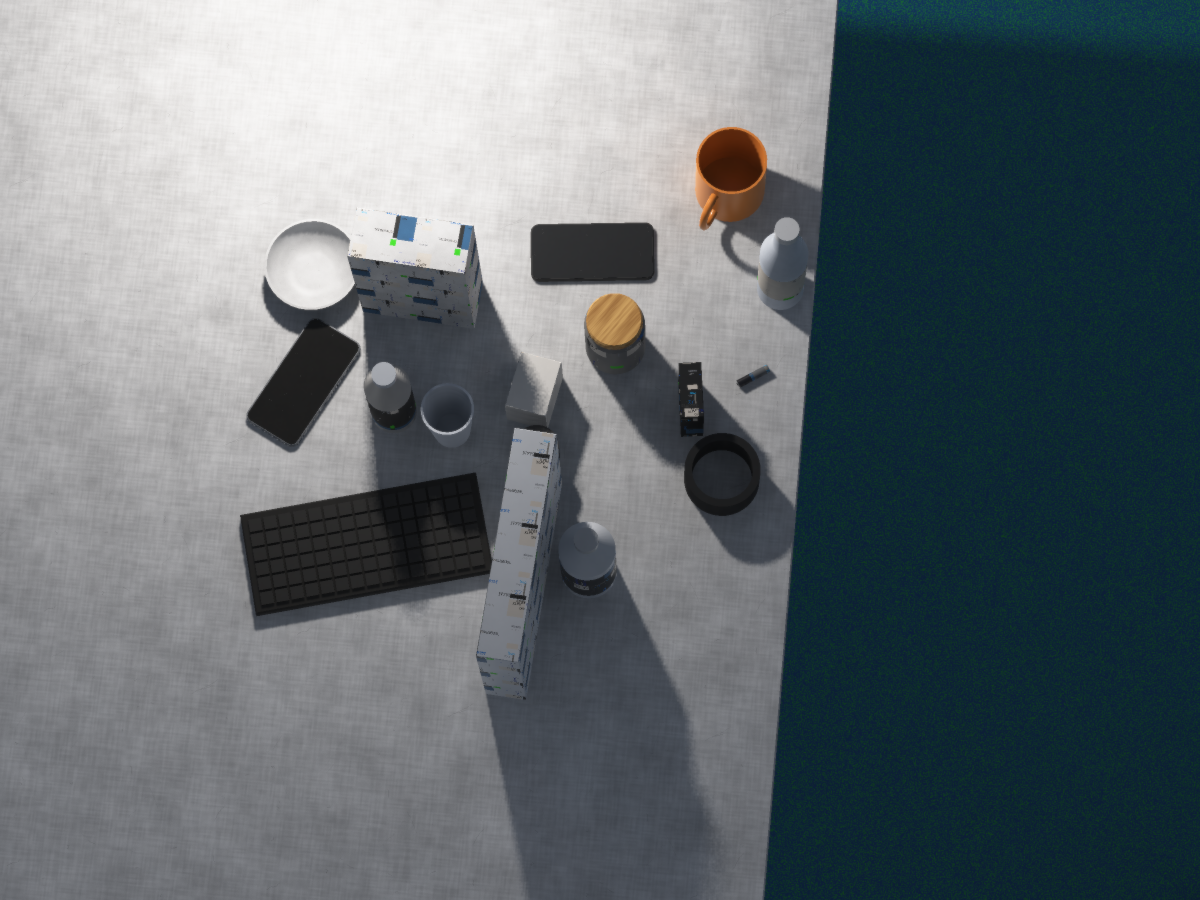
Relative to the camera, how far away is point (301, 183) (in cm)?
430.2

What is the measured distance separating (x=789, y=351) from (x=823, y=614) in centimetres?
68.4

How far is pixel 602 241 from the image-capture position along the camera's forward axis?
4.266 metres

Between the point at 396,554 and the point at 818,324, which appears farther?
the point at 818,324

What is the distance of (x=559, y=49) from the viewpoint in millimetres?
4344

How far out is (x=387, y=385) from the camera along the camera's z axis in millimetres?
4055

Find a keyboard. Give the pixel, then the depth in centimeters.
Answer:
(366,544), 415.8 centimeters

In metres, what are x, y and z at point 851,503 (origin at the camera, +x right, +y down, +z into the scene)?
(0.367, 0.078, 4.848)

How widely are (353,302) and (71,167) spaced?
41.4cm

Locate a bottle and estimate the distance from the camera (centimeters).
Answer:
(782,266), 409.7 centimeters

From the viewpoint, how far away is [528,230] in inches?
168.50

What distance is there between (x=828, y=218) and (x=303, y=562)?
1181mm

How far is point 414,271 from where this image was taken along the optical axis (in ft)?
13.295

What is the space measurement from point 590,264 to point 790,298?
0.860 ft

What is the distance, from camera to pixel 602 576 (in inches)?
159.76

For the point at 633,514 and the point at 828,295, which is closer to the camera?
the point at 633,514

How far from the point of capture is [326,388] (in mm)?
4221

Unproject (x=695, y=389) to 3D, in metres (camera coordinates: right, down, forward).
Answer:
(0.118, -0.075, 4.126)

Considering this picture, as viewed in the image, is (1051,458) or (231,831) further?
(1051,458)
